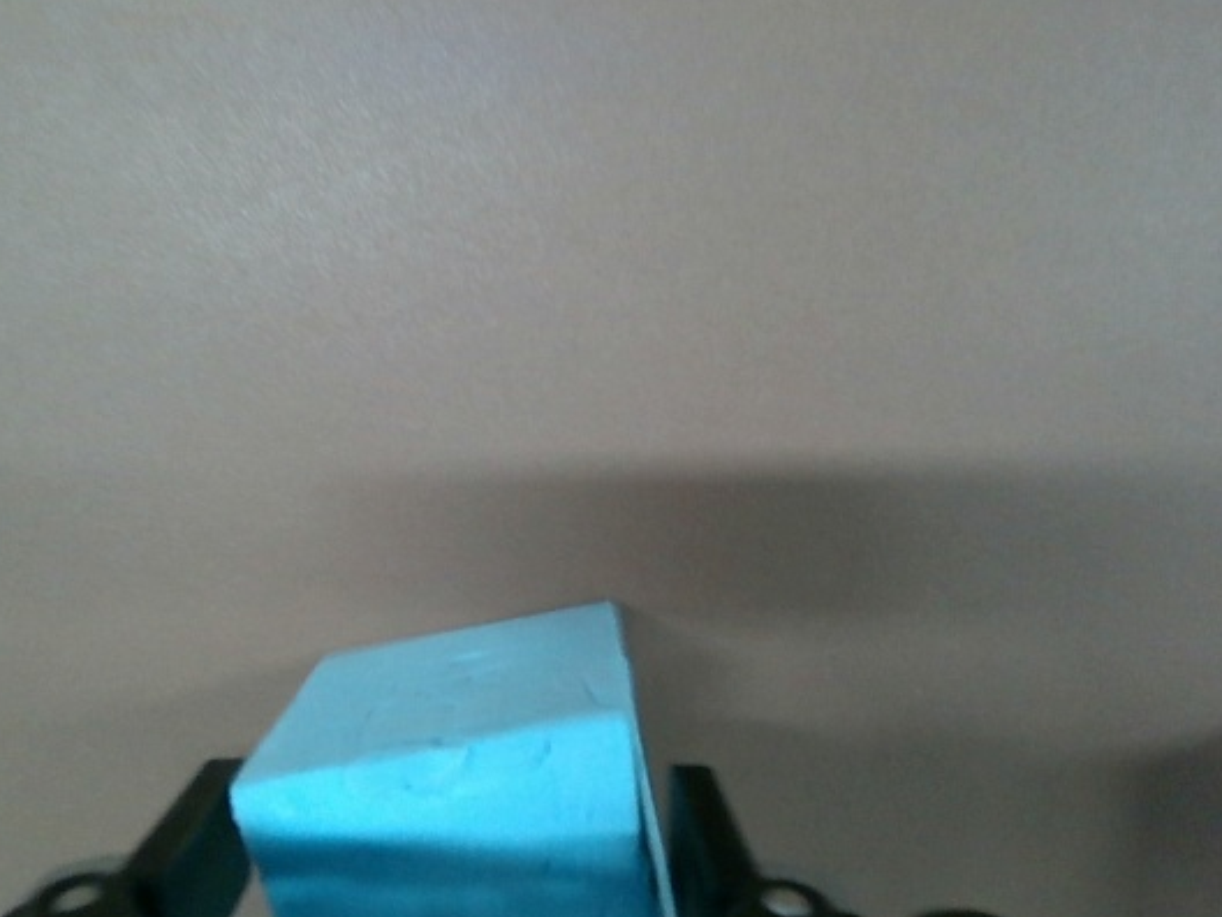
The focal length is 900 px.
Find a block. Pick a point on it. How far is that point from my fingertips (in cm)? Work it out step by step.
Where the fingertips would meet: pixel (465, 799), depth ≈ 16.4 cm
Block: pixel (443, 804), depth ≈ 13.2 cm
Forward = object depth − fingertip depth = 13.2 − 16.4 = -3.2 cm
Right of the fingertips ≈ -0.1 cm
Down from the fingertips ≈ -1.1 cm
Total distance = √(forward² + right² + down²) = √((-3.2)² + (-0.1)² + (-1.1)²) = 3.4 cm
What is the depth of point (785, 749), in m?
0.190
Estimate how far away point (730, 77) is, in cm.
17.3
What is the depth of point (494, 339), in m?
0.182
